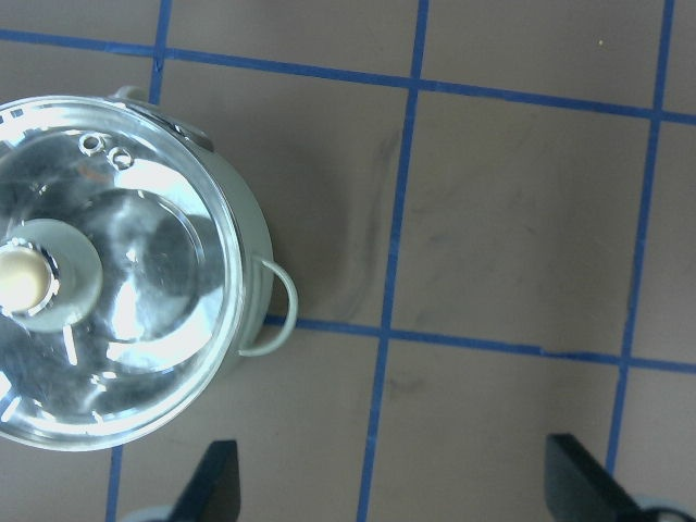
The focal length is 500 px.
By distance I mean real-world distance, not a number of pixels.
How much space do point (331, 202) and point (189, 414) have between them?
0.252 meters

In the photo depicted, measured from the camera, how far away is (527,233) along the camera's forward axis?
493mm

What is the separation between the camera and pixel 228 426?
498 mm

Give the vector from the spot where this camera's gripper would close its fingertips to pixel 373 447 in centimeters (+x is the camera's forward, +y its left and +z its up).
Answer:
(34.1, -0.8, -12.9)

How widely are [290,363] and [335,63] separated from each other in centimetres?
29.4

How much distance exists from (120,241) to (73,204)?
4.4cm

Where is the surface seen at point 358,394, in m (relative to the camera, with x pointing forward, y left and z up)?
(0.498, -0.004, -0.135)

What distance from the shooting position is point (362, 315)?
0.494 meters

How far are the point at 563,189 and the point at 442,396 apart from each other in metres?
0.236

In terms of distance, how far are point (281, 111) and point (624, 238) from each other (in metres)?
0.358

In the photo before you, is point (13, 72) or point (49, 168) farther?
point (13, 72)

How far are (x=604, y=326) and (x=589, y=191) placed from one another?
0.441 feet

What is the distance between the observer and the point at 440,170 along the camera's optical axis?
1.603ft

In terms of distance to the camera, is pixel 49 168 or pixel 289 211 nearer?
pixel 49 168

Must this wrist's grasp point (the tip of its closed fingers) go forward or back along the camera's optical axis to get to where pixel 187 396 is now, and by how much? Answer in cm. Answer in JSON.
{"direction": "forward", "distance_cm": 19.1}

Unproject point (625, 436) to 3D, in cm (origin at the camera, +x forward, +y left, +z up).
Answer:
(50.5, -27.3, -18.1)

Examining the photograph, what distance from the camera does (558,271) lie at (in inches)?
19.51

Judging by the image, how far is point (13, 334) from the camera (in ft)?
1.193

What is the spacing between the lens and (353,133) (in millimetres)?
485

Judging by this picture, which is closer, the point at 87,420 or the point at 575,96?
the point at 87,420

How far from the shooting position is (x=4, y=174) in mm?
361

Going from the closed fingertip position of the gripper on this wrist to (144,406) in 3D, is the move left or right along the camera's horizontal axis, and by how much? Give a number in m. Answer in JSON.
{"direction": "left", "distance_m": 0.160}

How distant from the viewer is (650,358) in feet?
1.645

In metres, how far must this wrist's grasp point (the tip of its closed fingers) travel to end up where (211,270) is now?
0.248

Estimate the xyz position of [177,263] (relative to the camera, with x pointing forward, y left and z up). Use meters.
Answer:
(0.378, 0.133, -0.005)
